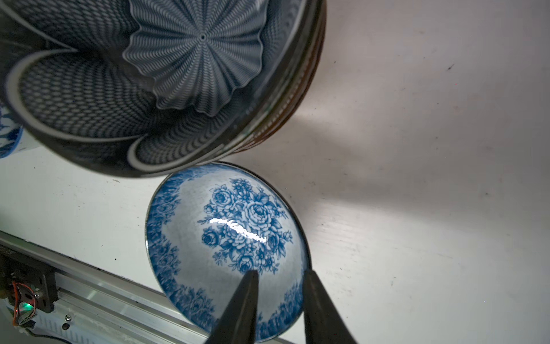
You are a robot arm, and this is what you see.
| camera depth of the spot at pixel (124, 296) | 24.1 centimeters. |
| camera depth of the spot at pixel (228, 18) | 9.0 centimeters. |
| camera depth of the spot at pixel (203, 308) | 14.3 centimeters. |
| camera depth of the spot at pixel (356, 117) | 13.8 centimeters. |
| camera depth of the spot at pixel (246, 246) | 16.9 centimeters. |
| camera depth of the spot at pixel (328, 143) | 14.6 centimeters. |
